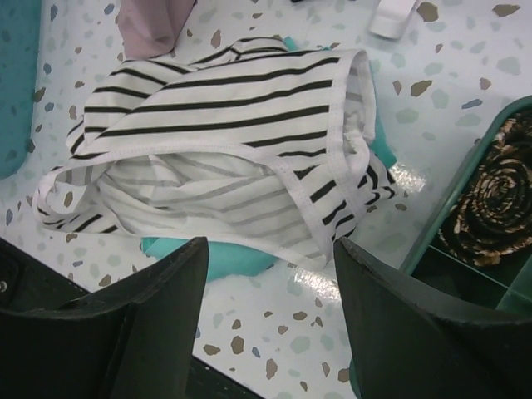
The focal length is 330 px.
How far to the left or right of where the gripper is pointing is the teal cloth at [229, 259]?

left by 0.039 metres

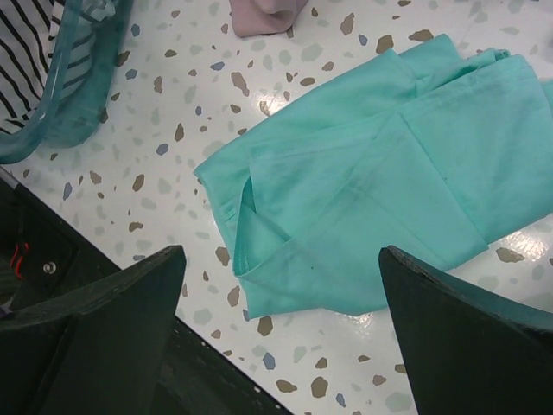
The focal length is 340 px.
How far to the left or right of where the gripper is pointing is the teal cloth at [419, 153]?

right by 0.105 metres

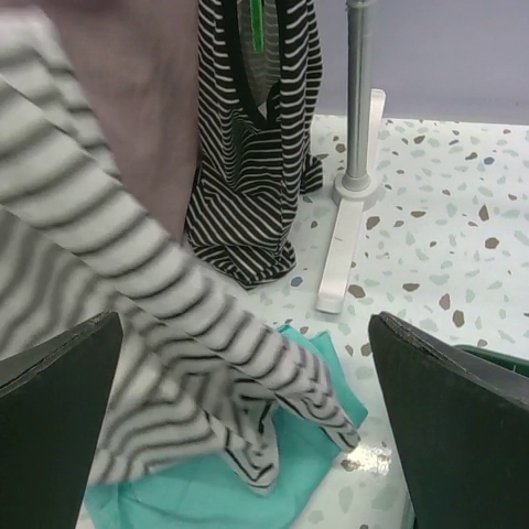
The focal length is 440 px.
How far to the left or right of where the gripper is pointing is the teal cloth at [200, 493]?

left by 0.042 metres

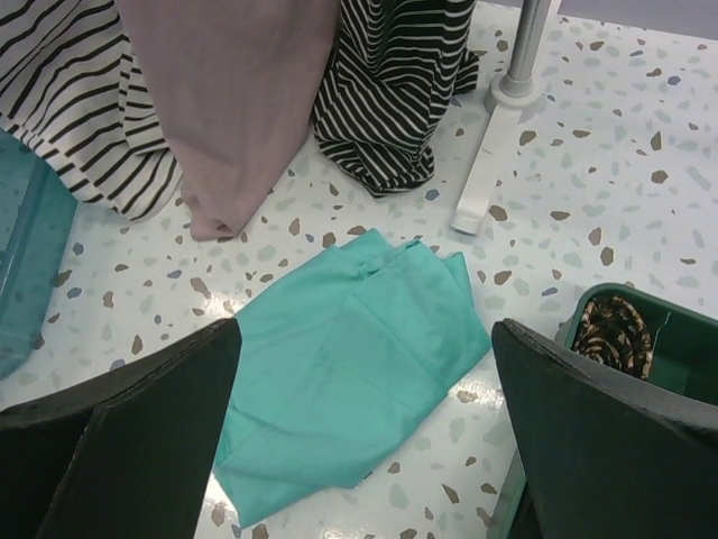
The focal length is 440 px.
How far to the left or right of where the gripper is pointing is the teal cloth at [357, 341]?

left by 0.008 metres

